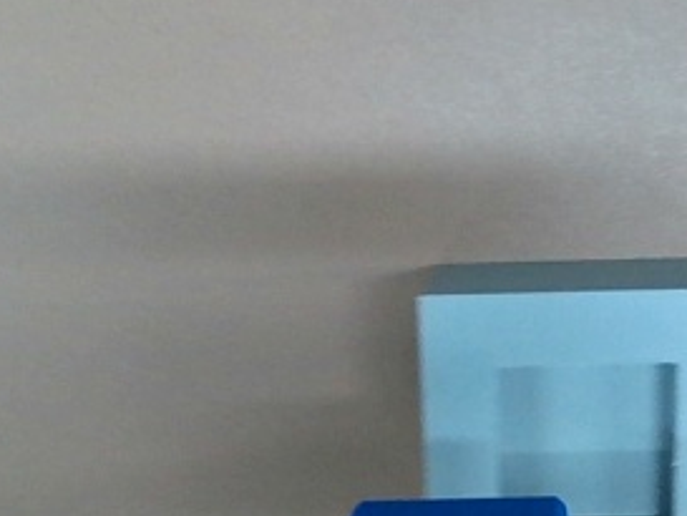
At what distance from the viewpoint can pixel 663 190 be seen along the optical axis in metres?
0.327

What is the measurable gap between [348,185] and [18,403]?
5.68 inches

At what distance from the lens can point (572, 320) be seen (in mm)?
258

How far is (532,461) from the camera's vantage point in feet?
0.893

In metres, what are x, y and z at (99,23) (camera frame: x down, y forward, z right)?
(-0.076, 0.351, -0.079)

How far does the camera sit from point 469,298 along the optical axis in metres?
0.261

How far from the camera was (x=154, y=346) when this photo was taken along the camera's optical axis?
1.179 feet

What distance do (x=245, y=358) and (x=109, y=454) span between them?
0.063 m

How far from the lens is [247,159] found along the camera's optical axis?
34.8 cm

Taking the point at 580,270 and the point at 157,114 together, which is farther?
the point at 157,114

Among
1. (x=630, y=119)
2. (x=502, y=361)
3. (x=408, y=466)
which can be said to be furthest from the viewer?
(x=408, y=466)

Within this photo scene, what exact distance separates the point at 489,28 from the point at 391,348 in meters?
0.114

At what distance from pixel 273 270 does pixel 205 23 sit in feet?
0.276

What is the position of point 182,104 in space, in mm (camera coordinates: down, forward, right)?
(-51, 349, -53)

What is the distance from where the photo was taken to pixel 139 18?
34.9cm

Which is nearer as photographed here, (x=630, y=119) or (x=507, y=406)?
(x=507, y=406)

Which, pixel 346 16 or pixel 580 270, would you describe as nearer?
pixel 580 270

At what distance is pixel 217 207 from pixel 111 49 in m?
0.062

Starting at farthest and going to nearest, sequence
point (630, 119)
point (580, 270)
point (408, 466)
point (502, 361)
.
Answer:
1. point (408, 466)
2. point (630, 119)
3. point (580, 270)
4. point (502, 361)

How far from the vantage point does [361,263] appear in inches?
13.59

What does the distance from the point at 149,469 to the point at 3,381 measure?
0.197 ft

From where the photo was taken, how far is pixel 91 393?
1.196ft

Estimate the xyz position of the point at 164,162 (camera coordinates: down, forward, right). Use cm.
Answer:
(-3.1, 35.2, -5.9)
